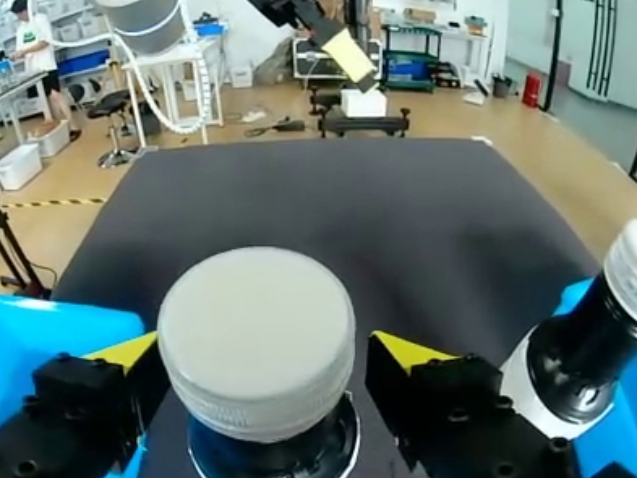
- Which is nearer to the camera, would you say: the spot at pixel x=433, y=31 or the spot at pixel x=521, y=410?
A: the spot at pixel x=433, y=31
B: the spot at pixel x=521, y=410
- B: the spot at pixel x=521, y=410
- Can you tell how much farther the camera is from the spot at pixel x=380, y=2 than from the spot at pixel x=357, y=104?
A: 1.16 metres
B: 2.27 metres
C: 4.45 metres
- A: 1.16 metres
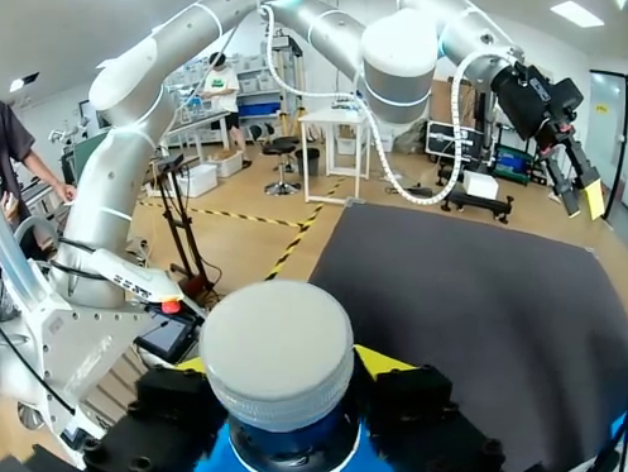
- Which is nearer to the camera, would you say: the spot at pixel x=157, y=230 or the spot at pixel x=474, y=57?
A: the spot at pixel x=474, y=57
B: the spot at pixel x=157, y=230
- A: the spot at pixel x=474, y=57
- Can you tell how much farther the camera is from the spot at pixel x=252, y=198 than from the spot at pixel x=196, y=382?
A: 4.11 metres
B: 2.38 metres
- B: 2.38 metres
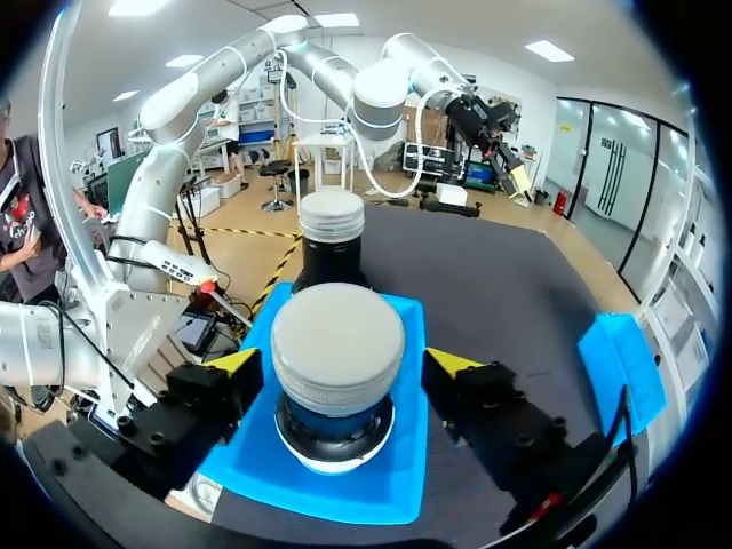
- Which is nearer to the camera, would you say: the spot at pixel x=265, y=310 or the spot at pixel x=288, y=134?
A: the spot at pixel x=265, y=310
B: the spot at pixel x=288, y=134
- A: the spot at pixel x=265, y=310
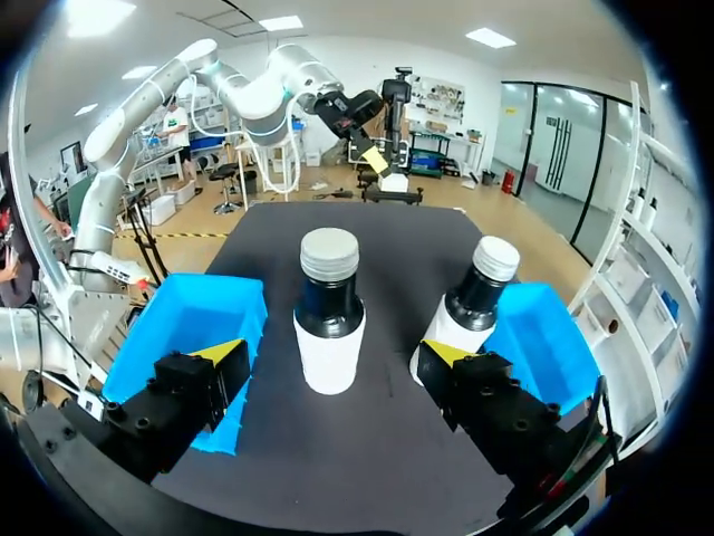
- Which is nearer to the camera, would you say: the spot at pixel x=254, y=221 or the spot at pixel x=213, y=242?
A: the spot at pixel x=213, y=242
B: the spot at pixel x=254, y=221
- B: the spot at pixel x=254, y=221
